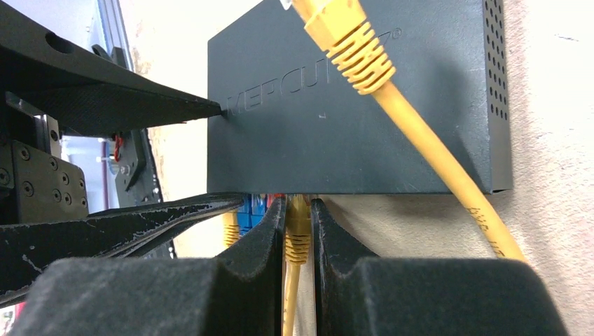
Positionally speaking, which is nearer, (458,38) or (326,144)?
(458,38)

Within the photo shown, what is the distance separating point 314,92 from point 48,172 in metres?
0.124

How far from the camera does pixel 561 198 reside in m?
0.091

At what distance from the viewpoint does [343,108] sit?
116 millimetres

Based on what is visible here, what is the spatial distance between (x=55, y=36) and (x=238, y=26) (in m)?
0.085

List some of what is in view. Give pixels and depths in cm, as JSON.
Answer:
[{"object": "yellow plug", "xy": [297, 234], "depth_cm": 14.3}]

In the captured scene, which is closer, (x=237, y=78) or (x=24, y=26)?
(x=24, y=26)

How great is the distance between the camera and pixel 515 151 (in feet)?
0.326

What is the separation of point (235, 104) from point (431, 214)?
115 millimetres

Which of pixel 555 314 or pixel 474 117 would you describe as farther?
pixel 474 117

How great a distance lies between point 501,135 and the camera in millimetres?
92

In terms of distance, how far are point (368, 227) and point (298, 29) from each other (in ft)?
0.310

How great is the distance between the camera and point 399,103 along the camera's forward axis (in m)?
0.081

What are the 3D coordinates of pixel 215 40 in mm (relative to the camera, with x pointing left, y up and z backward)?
(54, 81, -187)

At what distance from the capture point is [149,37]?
0.352 meters

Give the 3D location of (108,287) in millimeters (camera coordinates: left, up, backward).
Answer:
(21, -12, -32)

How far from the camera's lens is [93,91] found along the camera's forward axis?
0.412ft

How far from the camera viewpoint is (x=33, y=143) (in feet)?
0.478
